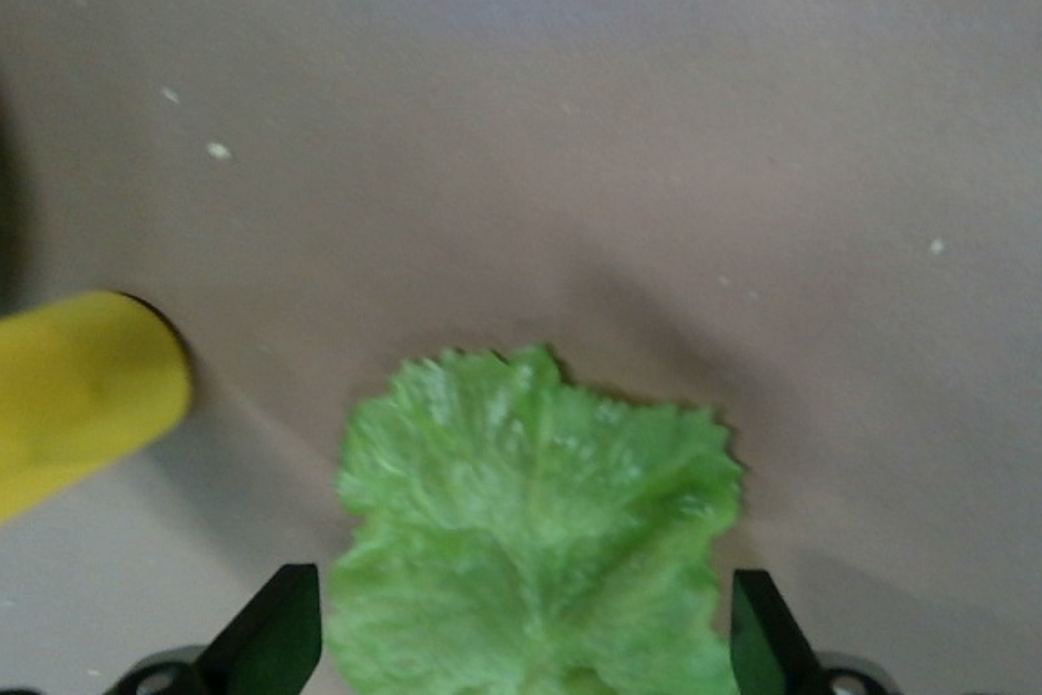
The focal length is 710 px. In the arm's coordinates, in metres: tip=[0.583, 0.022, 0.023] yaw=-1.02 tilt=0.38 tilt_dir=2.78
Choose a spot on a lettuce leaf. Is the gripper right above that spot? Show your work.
Lettuce leaf: at (534, 552)
Where the gripper would land: (547, 554)
Error right in the picture ≈ -0.004 m
Error up in the picture ≈ 0.000 m
Picture right, in the arm's axes = (cos(yaw), sin(yaw)) = (cos(-1.02), sin(-1.02)) = (0.523, -0.852)
Picture up, in the arm's axes = (-sin(yaw), cos(yaw)) = (0.852, 0.523)
Move = error right × picture right + error up × picture up = -0.004 × (0.523, -0.852) + 0.000 × (0.852, 0.523) = (-0.002, 0.003) m
Goal = tip + move = (0.583, 0.022) + (-0.002, 0.003) = (0.581, 0.025) m
Distance to move = √((-0.002)² + 0.003²) = 0.004 m
Lined up (within 0.02 m)? 0.004 < 0.02, so yes
